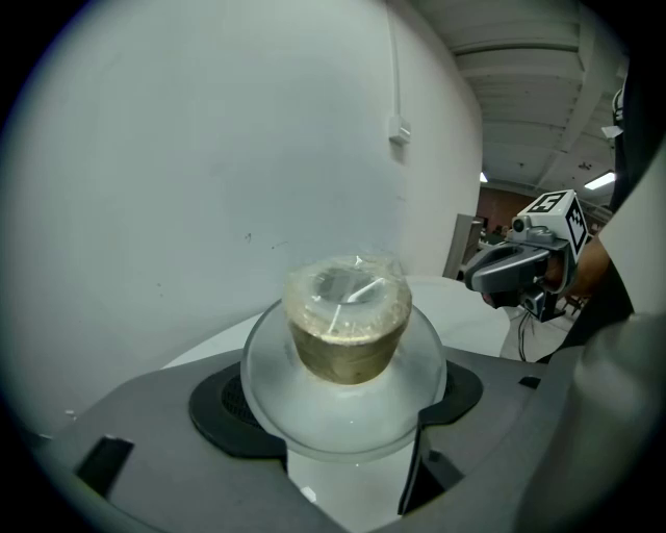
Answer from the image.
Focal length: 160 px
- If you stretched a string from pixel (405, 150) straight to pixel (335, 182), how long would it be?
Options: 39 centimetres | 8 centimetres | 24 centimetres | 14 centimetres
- 39 centimetres
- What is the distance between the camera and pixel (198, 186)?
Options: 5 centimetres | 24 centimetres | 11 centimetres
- 24 centimetres
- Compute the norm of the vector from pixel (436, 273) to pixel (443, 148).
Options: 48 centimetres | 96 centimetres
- 96 centimetres
